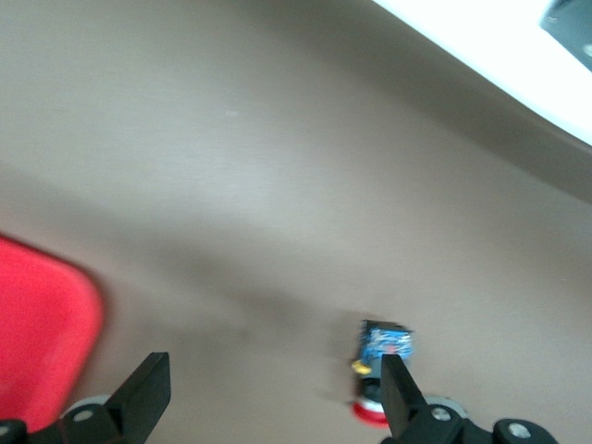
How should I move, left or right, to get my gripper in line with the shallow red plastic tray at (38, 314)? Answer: Left.
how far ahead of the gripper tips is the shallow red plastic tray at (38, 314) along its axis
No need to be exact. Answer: 0.09 meters.
